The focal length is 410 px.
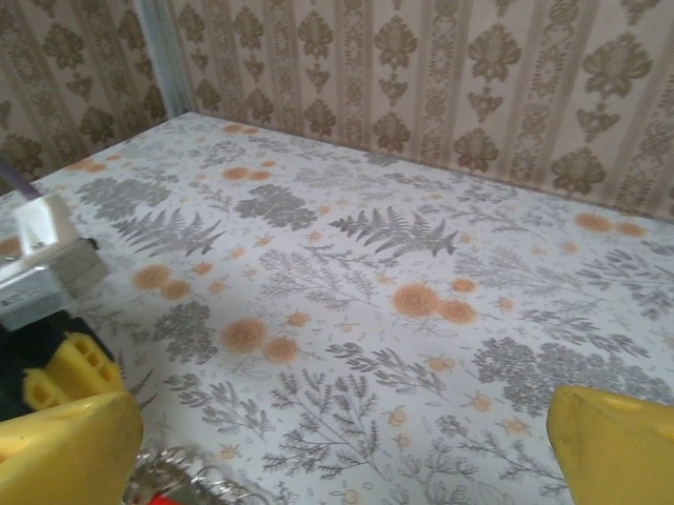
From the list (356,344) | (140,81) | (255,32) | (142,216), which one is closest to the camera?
(356,344)

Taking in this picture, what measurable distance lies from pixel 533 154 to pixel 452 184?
121 millimetres

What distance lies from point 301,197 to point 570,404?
1.682 ft

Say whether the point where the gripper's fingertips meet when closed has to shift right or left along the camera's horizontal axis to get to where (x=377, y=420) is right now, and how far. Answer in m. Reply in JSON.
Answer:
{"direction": "right", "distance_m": 0.028}

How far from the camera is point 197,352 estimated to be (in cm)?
37.6

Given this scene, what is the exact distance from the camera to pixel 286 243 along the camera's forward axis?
1.632 feet

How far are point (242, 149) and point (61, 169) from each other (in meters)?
0.298

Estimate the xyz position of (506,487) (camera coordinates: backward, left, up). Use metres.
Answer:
(-0.278, -0.114, -0.161)

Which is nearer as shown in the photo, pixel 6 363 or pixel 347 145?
pixel 6 363

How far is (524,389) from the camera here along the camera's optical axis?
1.100ft

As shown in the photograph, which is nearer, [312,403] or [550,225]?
[312,403]

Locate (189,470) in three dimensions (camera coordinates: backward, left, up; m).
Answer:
(-0.295, 0.109, -0.159)

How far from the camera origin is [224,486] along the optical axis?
0.286 m

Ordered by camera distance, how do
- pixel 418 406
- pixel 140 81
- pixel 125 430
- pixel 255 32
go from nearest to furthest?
pixel 125 430, pixel 418 406, pixel 255 32, pixel 140 81

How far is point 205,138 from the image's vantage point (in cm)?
74.8

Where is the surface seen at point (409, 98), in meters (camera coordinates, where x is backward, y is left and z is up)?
(-0.631, -0.106, 0.237)

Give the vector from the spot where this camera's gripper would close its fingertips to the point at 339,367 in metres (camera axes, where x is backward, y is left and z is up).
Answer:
(-0.265, 0.002, -0.065)

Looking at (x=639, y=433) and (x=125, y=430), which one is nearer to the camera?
(x=639, y=433)

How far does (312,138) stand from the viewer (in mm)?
778

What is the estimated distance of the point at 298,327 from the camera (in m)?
0.395

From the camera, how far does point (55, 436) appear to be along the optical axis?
7.1 cm

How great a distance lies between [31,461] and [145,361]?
339mm

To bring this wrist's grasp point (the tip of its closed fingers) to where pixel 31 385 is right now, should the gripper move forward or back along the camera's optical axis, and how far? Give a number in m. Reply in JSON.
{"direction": "forward", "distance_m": 0.123}

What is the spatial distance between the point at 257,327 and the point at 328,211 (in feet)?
0.672

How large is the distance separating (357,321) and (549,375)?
0.173 m

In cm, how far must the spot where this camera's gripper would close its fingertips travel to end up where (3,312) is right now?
20.0

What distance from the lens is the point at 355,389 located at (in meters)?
0.341
